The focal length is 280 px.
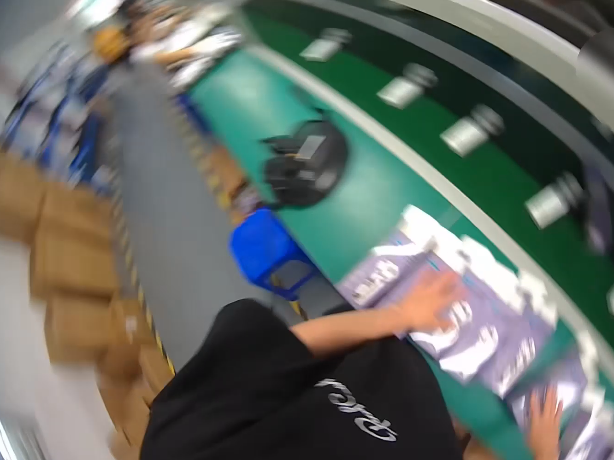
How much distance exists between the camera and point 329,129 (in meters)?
0.792

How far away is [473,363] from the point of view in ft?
1.516

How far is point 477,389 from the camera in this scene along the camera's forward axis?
45.0 centimetres

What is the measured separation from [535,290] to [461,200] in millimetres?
282

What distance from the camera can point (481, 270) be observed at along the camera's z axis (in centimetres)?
53.2

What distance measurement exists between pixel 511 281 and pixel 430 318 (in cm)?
22.0

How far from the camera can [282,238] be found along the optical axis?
1.255m

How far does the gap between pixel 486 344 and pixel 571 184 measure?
1.545 ft

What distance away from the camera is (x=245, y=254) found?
1.260 meters

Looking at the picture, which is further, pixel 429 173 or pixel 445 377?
pixel 429 173

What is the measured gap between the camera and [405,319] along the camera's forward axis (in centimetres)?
46.7

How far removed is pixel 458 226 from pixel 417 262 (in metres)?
0.153

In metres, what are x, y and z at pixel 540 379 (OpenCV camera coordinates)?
(0.466, 0.324, 0.379)

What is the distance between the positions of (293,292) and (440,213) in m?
1.063

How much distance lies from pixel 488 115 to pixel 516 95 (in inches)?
8.42

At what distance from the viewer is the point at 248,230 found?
1282mm

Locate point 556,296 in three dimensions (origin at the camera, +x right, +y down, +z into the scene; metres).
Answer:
(0.550, 0.157, 0.441)

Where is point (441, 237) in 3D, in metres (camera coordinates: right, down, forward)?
(0.301, 0.018, 0.587)

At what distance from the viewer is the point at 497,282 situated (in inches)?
20.13
